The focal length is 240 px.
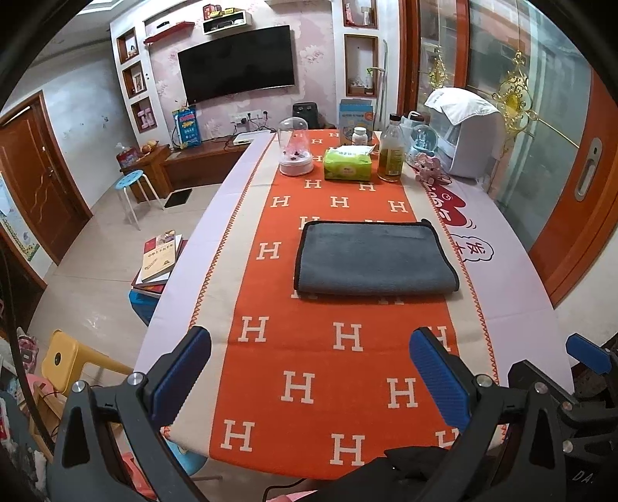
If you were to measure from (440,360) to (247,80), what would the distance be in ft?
8.02

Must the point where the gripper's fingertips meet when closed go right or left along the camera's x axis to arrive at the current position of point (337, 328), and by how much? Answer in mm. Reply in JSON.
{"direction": "right", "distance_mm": 47}

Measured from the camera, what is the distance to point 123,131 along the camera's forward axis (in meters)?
2.11

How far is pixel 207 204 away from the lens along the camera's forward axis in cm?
200.5

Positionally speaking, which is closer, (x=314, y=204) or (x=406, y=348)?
(x=406, y=348)

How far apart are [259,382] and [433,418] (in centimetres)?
26.4

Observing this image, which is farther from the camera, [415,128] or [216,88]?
[216,88]

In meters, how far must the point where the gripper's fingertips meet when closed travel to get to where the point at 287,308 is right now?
0.27

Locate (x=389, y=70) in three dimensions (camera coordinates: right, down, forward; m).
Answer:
(0.696, -1.625, 1.450)

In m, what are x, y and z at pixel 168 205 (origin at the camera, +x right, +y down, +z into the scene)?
(-1.422, -0.574, 2.078)

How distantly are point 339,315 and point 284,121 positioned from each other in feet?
1.79

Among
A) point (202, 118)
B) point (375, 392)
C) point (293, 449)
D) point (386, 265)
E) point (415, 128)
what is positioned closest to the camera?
point (293, 449)

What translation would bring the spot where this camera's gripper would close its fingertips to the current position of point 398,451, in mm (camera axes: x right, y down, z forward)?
(87, 146, 30)

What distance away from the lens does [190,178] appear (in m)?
2.17

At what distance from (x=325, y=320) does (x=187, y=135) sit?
2.58 metres

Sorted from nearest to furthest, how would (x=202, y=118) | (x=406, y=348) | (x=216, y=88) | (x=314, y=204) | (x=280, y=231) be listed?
(x=406, y=348), (x=280, y=231), (x=314, y=204), (x=216, y=88), (x=202, y=118)

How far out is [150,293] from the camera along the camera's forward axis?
709 millimetres

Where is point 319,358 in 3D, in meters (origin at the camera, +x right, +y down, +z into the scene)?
(0.017, 0.145, 0.335)

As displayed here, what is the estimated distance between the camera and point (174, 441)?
0.24 meters

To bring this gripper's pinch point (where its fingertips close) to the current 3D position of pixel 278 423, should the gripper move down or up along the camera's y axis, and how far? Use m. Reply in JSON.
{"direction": "down", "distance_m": 0.188}

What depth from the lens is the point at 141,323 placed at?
1.23m

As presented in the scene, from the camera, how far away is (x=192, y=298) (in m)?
0.42

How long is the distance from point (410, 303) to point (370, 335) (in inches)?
3.81

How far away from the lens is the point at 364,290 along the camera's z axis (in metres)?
0.39

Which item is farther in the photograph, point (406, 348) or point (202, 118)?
point (202, 118)

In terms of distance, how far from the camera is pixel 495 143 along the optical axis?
52.7cm

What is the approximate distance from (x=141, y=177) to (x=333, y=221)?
230.2 cm
